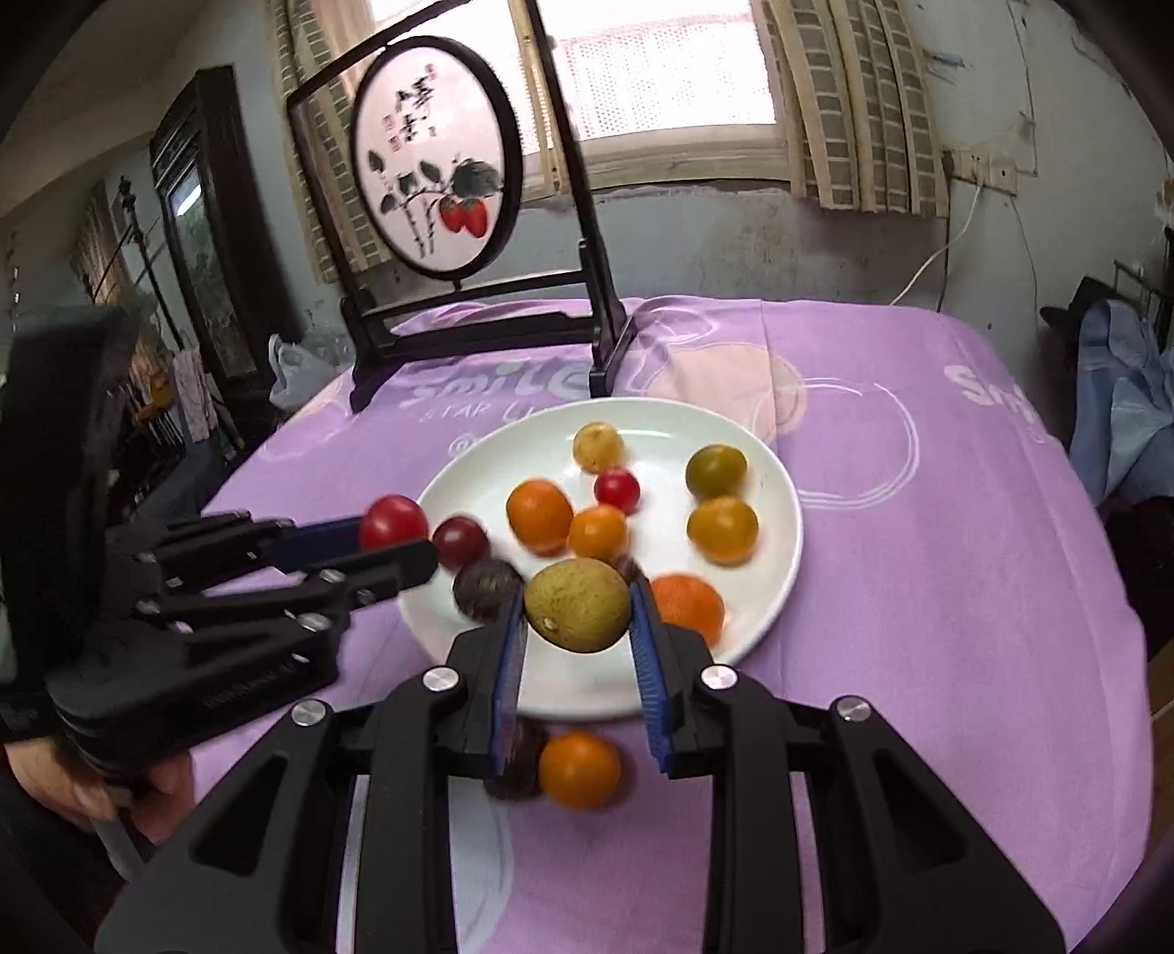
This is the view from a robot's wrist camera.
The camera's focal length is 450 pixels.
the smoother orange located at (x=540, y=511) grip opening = 38 mm
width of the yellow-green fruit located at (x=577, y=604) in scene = 28 mm
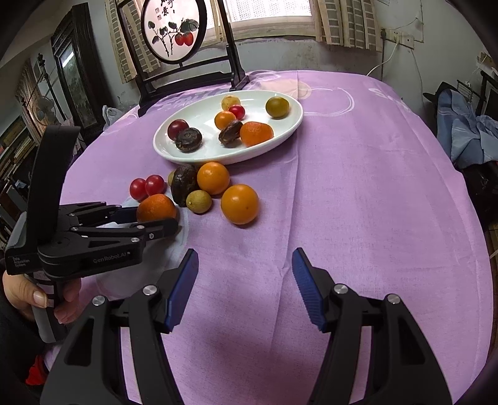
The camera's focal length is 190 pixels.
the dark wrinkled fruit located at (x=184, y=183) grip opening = 30 mm
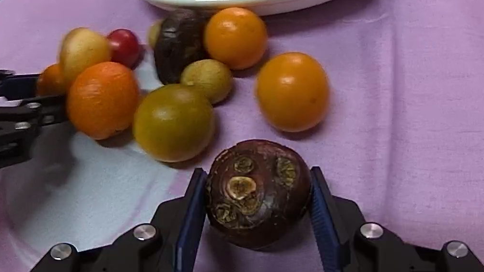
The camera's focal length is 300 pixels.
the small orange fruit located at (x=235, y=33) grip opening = 37 mm
